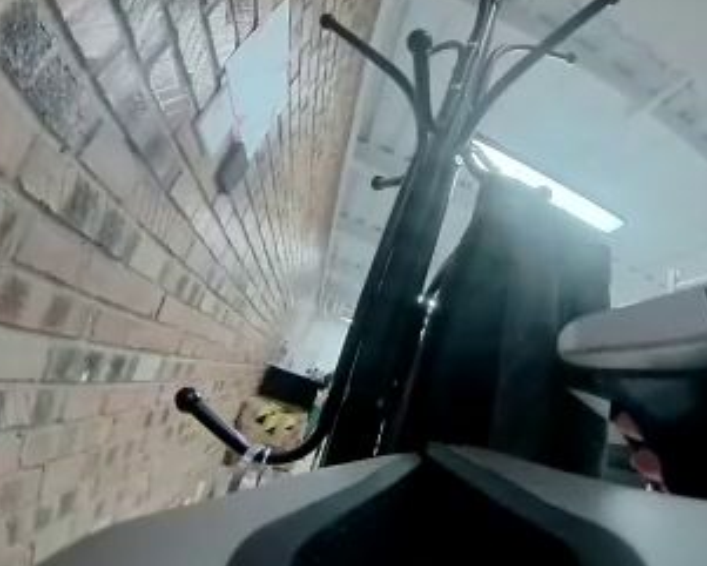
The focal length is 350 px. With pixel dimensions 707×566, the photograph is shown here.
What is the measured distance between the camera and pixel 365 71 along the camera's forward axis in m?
1.498

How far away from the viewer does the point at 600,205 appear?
1.643 m

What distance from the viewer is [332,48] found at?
92.4 cm

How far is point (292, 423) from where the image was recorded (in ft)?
6.118

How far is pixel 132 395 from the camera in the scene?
62.9 centimetres

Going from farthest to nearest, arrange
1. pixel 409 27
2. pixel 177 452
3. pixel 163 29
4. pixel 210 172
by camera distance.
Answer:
pixel 409 27 > pixel 177 452 > pixel 210 172 > pixel 163 29

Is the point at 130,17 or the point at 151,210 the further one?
the point at 151,210

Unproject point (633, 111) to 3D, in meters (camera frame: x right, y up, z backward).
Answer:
(1.322, 0.854, -1.291)

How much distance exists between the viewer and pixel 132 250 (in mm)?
486

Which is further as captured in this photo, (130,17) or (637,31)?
(637,31)

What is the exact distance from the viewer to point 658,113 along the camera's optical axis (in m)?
1.252

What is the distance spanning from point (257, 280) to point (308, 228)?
69.6 cm

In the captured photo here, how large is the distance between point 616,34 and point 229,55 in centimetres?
163.0

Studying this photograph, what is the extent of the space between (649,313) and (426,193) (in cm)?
23.4

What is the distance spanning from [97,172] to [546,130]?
211.9 centimetres

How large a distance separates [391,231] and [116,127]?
32.8 cm

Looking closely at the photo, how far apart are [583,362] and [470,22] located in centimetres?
181.2

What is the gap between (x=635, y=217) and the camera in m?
2.021

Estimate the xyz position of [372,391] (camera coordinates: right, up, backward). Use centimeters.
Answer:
(1.4, -8.7, -27.8)

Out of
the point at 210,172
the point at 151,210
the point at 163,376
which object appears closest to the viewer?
the point at 151,210

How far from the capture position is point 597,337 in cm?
14.0

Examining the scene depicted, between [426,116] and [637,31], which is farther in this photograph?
[637,31]

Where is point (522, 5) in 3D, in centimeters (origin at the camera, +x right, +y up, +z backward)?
(70.6, 125.4, -122.3)
